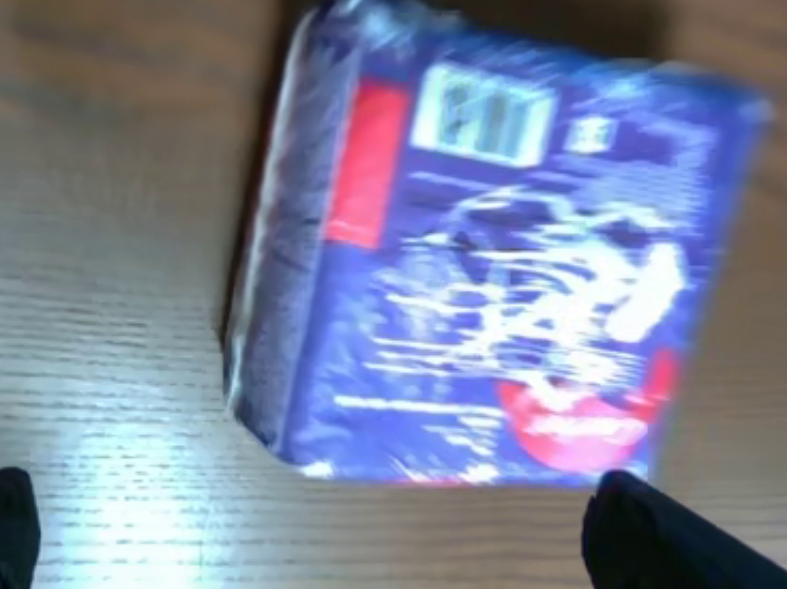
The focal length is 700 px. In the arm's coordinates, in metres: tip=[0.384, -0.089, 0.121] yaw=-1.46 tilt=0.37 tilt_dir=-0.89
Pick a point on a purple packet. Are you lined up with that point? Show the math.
Purple packet: pixel (502, 178)
Going straight down, the gripper lands at: (175, 262)
Offset right in the image ≈ 0.077 m
Offset up in the image ≈ 0.032 m
Image right, in the arm's axes = (cos(yaw), sin(yaw)) = (cos(-1.46), sin(-1.46)) = (0.111, -0.994)
Image up, in the arm's axes = (-sin(yaw), cos(yaw)) = (0.994, 0.111)
Move = offset right × image right + offset up × image up = 0.077 × (0.111, -0.994) + 0.032 × (0.994, 0.111) = (0.040, -0.073) m
New position = tip + move = (0.384, -0.089) + (0.040, -0.073) = (0.424, -0.162) m
Length of the move = √(0.040² + (-0.073)²) = 0.083 m
Lined up (within 0.02 m)? 0.083 ≥ 0.02, so no
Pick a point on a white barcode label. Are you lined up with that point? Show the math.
White barcode label: pixel (483, 121)
Going straight down, the gripper lands at: (175, 262)
Offset right in the image ≈ 0.071 m
Offset up in the image ≈ 0.046 m
Image right, in the arm's axes = (cos(yaw), sin(yaw)) = (cos(-1.46), sin(-1.46)) = (0.111, -0.994)
Image up, in the arm's axes = (-sin(yaw), cos(yaw)) = (0.994, 0.111)
Move = offset right × image right + offset up × image up = 0.071 × (0.111, -0.994) + 0.046 × (0.994, 0.111) = (0.054, -0.065) m
New position = tip + move = (0.384, -0.089) + (0.054, -0.065) = (0.438, -0.154) m
Length of the move = √(0.054² + (-0.065)²) = 0.085 m
Lined up (within 0.02 m)? 0.085 ≥ 0.02, so no
